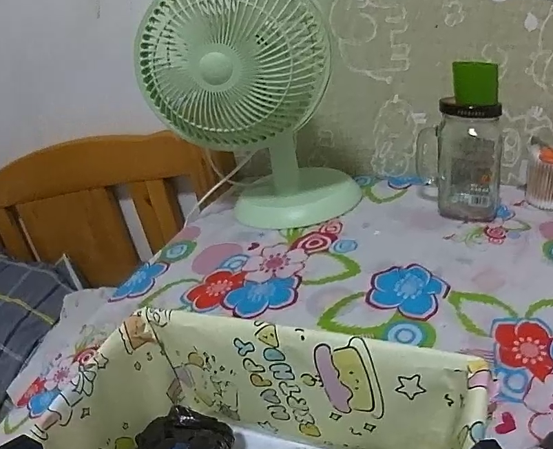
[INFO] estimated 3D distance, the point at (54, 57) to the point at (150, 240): 46.1 centimeters
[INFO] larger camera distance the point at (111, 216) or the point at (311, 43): The point at (111, 216)
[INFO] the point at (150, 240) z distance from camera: 85.4 centimeters
